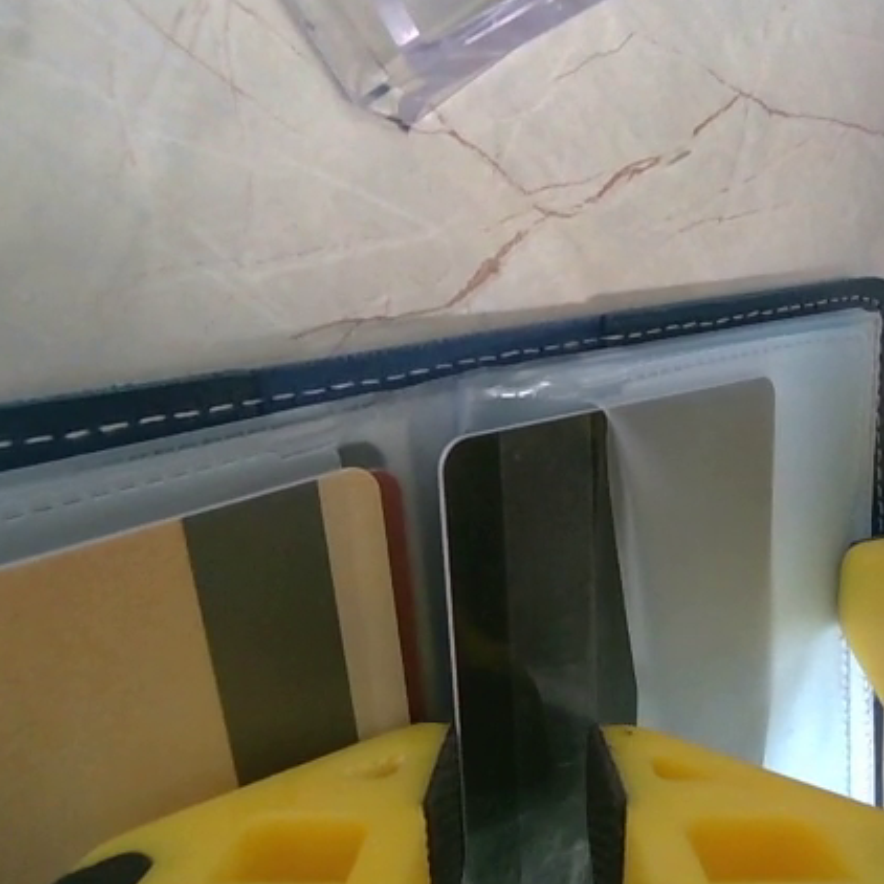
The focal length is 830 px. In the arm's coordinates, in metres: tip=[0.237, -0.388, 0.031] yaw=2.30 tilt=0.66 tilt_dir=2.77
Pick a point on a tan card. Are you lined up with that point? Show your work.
Tan card: at (51, 706)
Spot straight below the gripper: (503, 749)
Offset right in the image ≈ -0.045 m
Offset up in the image ≈ 0.019 m
Image right, in the arm's axes = (cos(yaw), sin(yaw)) = (cos(2.30), sin(2.30)) = (-0.666, 0.746)
Image up, in the arm's axes = (-sin(yaw), cos(yaw)) = (-0.746, -0.666)
Move = offset right * image right + offset up * image up = -0.045 * (-0.666, 0.746) + 0.019 * (-0.746, -0.666) = (0.016, -0.046) m
New position = tip + move = (0.237, -0.388) + (0.016, -0.046) = (0.253, -0.434) m
Distance to move = sqrt(0.016^2 + (-0.046)^2) = 0.049 m
Lined up (within 0.02 m)? 0.049 >= 0.02, so no
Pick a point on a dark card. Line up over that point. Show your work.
Dark card: at (522, 581)
Spot straight below the gripper: (503, 749)
Offset right in the image ≈ 0.003 m
Offset up in the image ≈ 0.020 m
Image right, in the arm's axes = (cos(yaw), sin(yaw)) = (cos(2.30), sin(2.30)) = (-0.666, 0.746)
Image up, in the arm's axes = (-sin(yaw), cos(yaw)) = (-0.746, -0.666)
Move = offset right * image right + offset up * image up = 0.003 * (-0.666, 0.746) + 0.020 * (-0.746, -0.666) = (-0.017, -0.011) m
New position = tip + move = (0.237, -0.388) + (-0.017, -0.011) = (0.220, -0.399) m
Distance to move = sqrt((-0.017)^2 + (-0.011)^2) = 0.02025 m
Lined up before the move (within 0.02 m)? 0.02025 >= 0.02, so no
